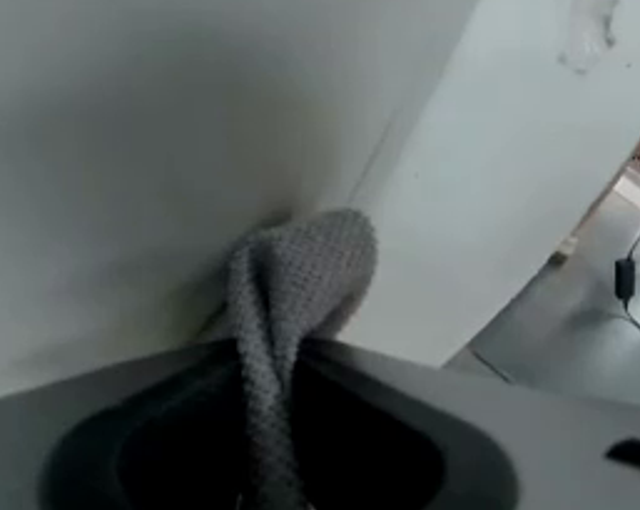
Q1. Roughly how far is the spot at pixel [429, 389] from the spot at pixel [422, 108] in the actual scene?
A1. 10.9 centimetres.

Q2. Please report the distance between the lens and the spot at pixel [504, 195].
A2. 15.2 centimetres.

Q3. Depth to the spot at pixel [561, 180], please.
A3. 13.8 centimetres.

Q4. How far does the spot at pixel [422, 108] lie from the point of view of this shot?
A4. 14.6 centimetres.

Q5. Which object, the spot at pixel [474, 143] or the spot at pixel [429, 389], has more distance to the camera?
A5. The spot at pixel [474, 143].

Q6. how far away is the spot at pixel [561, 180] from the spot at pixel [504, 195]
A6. 2.4 centimetres.

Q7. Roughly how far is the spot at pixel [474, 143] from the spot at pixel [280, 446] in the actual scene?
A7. 13.0 centimetres.

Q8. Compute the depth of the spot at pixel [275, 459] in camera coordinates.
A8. 10.3 centimetres.

